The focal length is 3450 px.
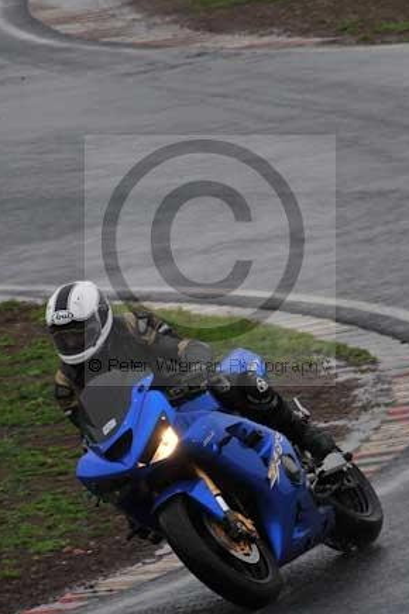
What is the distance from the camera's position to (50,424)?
23562mm

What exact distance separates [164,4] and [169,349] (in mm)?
33251

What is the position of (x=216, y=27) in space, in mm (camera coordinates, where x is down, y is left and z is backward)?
(-3784, -162, -46547)

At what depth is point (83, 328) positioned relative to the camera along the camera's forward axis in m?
16.5

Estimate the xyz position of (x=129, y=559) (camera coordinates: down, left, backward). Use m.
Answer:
(1.37, 0.41, -18.74)

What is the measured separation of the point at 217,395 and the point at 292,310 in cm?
1032

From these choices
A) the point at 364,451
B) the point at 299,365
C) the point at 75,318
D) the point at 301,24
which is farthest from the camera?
the point at 301,24

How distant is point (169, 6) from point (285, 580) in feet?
109

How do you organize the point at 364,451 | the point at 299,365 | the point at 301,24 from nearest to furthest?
the point at 364,451 → the point at 299,365 → the point at 301,24

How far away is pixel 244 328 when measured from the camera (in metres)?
26.7

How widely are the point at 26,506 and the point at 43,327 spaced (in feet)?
24.9

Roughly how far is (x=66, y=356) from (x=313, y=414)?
6.19m

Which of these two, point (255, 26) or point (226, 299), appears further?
point (255, 26)

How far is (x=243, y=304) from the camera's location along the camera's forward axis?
27.9 m

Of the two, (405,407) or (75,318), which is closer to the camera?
(75,318)

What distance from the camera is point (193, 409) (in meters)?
16.6

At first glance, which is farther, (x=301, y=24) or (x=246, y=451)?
(x=301, y=24)

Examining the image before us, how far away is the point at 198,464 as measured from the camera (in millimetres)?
16011

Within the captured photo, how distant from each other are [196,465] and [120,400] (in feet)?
1.52

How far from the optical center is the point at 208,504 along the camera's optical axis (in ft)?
51.3

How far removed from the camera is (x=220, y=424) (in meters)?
16.4

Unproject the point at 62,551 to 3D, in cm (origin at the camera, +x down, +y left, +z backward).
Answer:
(136, 79, -1916)

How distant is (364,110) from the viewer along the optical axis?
123ft
